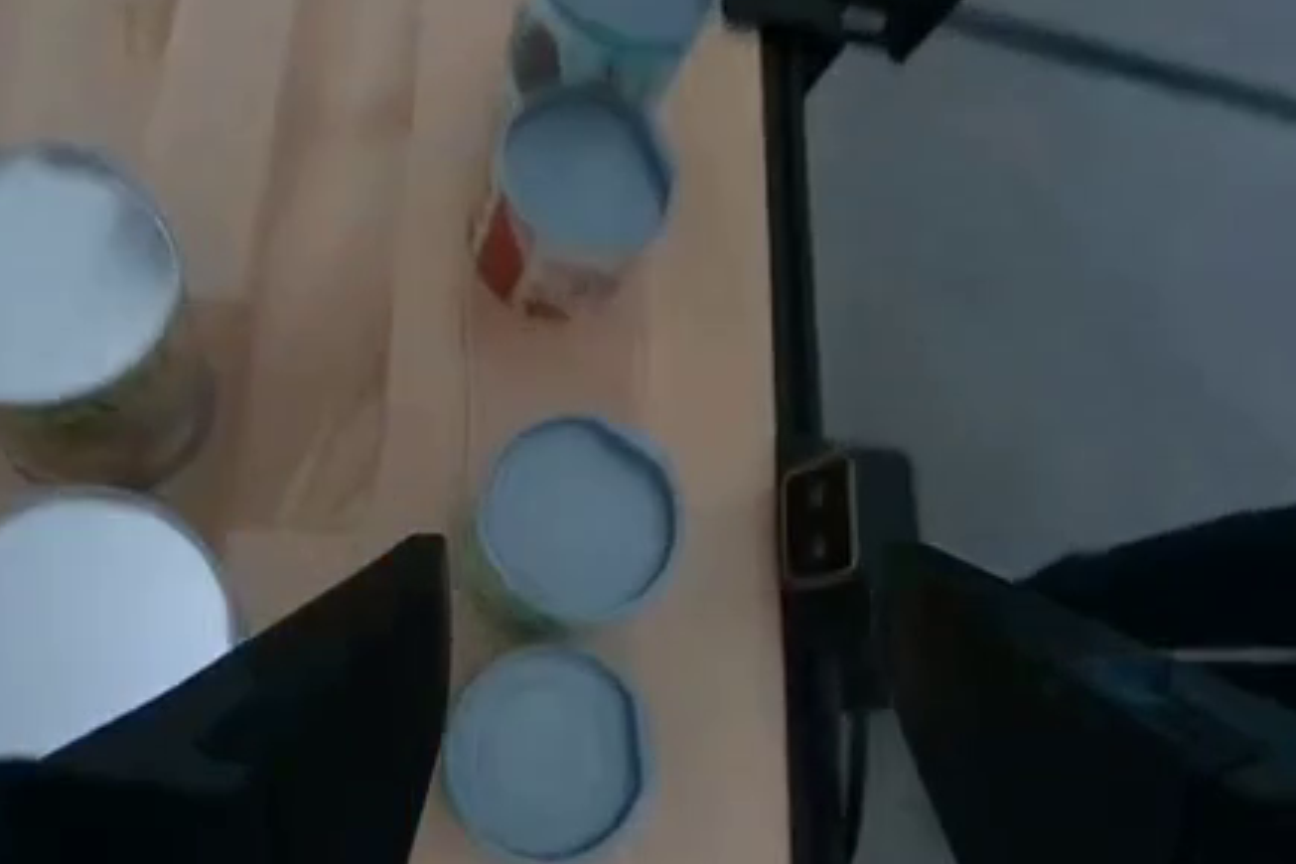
the silver-topped can at column 573, row 213 aperture needed (m): 0.059
Euclidean distance the silver-topped can at column 573, row 213 to the small grey-topped metal can at column 567, row 549 (m): 0.112
the small grey-topped metal can at column 567, row 549 camera range (m): 0.287
